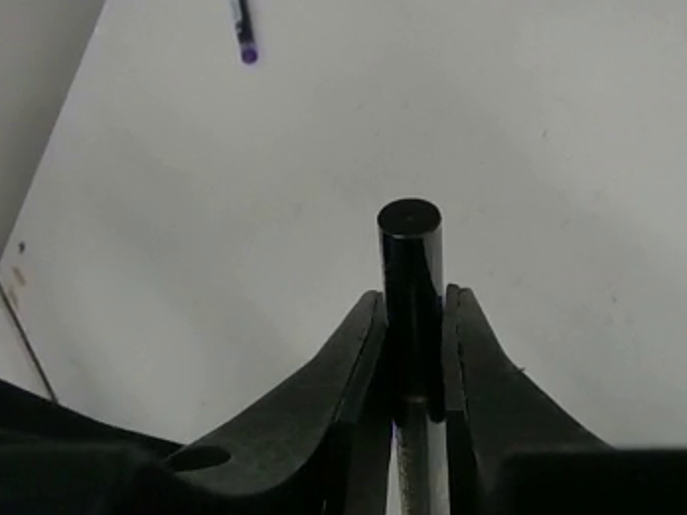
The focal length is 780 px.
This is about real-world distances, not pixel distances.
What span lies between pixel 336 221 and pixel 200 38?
0.667 feet

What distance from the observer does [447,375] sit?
10.1 cm

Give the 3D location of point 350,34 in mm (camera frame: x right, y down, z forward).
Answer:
(4, -125, 433)

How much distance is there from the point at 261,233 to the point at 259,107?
0.08 meters

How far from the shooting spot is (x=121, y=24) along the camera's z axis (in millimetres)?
634

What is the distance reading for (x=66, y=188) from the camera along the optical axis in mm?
663

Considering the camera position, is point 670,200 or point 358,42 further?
point 358,42

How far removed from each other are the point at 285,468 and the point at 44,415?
155 millimetres

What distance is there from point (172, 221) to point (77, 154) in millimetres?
163

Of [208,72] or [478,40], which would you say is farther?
[208,72]

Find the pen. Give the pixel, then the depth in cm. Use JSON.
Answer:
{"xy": [413, 245], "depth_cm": 11.6}

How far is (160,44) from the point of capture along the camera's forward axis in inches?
22.98

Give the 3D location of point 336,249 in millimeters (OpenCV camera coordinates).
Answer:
(-3, -5, 421)

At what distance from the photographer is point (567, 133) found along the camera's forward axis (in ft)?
1.06

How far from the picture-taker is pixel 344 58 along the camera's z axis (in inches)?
17.06

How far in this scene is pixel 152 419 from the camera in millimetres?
528

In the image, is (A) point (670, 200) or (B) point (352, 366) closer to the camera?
(B) point (352, 366)

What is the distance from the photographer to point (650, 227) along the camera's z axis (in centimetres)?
29.2
